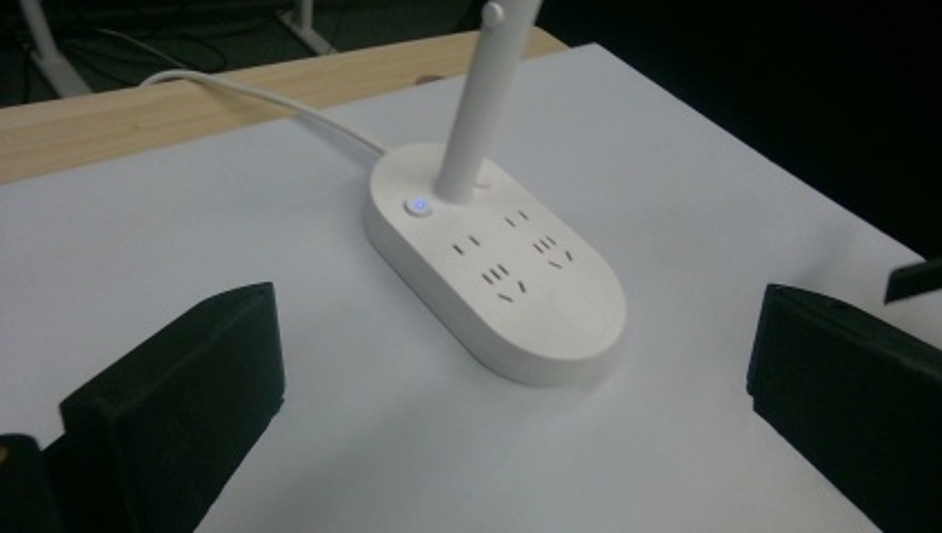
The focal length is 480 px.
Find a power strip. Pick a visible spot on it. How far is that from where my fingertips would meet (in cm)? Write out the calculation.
Where the fingertips would meet: pixel (512, 298), depth ≈ 11.4 cm
Power strip: pixel (514, 283), depth ≈ 26.4 cm
Forward = object depth − fingertip depth = 26.4 − 11.4 = 15.0 cm
Right of the fingertips ≈ 1.4 cm
Down from the fingertips ≈ 0.1 cm
Straight-line distance = √(forward² + right² + down²) = √(15.0² + 1.4² + 0.1²) = 15.1 cm
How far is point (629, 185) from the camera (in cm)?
41.3
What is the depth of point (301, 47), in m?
1.719
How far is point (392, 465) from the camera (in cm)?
21.6
